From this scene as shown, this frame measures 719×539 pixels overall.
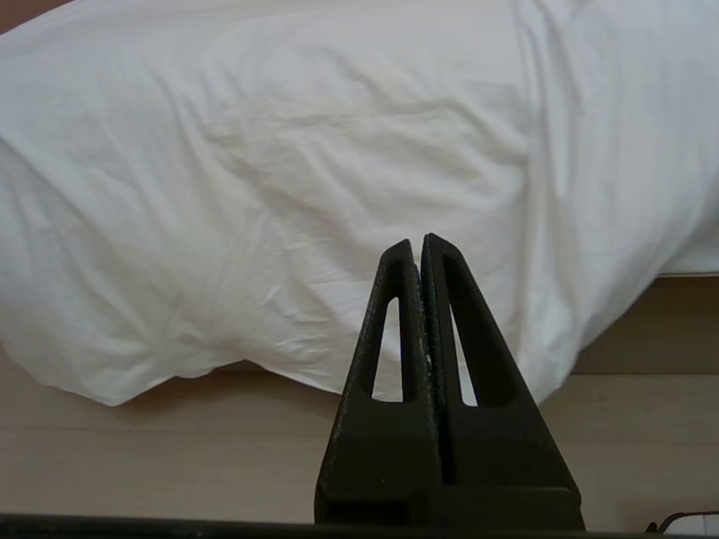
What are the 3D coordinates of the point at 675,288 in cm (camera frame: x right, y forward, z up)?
(45.8, 68.5, -2.8)

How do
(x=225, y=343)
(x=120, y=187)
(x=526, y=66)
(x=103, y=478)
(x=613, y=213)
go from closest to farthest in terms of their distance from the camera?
(x=613, y=213) → (x=526, y=66) → (x=120, y=187) → (x=225, y=343) → (x=103, y=478)

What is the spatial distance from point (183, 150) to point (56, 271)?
255mm

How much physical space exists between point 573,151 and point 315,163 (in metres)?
0.26

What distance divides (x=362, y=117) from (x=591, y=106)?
0.22 meters

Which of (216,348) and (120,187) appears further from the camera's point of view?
(216,348)

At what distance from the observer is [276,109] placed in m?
0.52

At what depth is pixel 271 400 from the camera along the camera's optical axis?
2.856 feet

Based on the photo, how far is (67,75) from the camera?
0.58 metres

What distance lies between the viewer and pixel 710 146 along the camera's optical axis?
1.361 ft

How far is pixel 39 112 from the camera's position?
587 millimetres

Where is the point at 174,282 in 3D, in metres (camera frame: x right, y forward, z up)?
(-0.223, 0.593, -0.016)

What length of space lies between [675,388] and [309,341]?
0.62 m

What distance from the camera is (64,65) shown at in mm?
591

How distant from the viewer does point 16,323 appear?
26.55 inches

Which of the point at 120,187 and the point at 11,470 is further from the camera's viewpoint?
the point at 11,470

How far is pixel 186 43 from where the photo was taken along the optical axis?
57.0cm

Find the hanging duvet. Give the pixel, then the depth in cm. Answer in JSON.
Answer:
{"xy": [255, 187], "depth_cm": 55.4}
